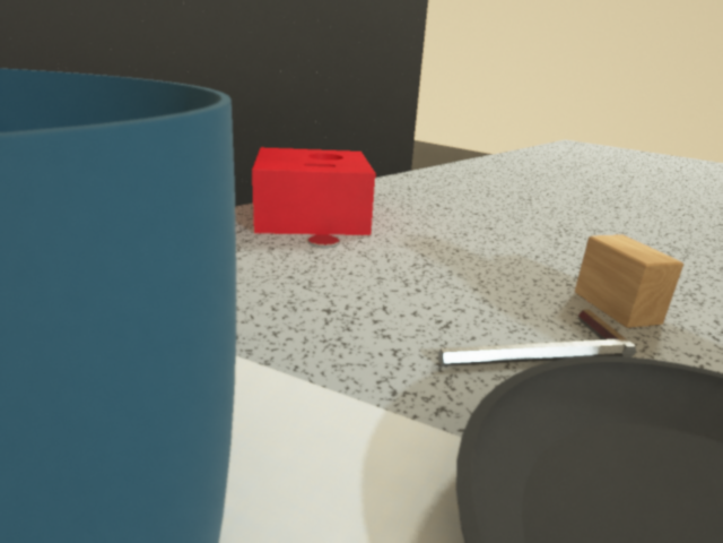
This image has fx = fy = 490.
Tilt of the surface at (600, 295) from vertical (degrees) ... 0°
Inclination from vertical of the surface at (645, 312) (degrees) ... 0°
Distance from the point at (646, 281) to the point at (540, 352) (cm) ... 6.9 centimetres
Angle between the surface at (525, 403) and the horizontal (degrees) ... 46°
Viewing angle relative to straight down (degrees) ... 67°
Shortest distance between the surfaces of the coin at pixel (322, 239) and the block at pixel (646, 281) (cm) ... 14.4 centimetres
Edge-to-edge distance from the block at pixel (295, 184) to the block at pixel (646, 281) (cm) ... 13.6 centimetres
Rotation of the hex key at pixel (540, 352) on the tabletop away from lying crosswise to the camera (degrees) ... 10°
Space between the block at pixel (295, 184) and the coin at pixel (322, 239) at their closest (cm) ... 0.5 centimetres
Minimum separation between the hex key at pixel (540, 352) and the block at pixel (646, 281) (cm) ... 1.3 centimetres
